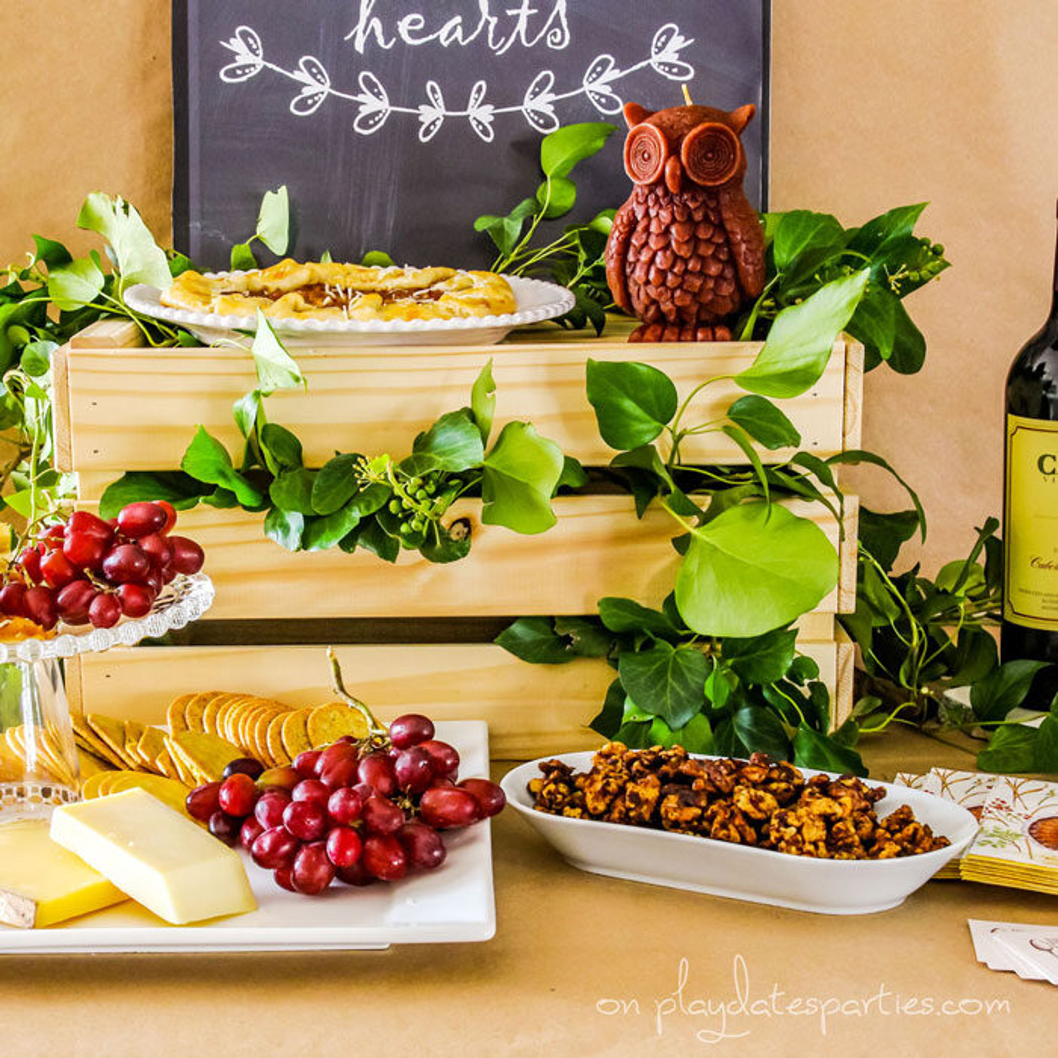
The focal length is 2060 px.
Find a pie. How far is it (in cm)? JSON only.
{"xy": [343, 293], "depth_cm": 125.0}
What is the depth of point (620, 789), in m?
1.08
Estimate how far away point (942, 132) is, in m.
1.48
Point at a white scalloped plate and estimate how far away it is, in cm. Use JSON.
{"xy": [365, 330], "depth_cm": 117.6}
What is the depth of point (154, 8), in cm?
144.8
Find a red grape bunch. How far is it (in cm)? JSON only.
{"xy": [348, 807], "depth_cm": 104.0}
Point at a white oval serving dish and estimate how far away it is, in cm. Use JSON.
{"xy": [750, 860], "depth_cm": 104.0}
